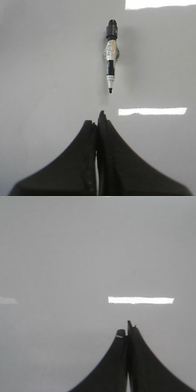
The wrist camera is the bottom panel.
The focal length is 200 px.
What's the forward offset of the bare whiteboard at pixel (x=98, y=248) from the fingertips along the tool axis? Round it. 11 inches
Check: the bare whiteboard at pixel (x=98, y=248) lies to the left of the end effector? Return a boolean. true
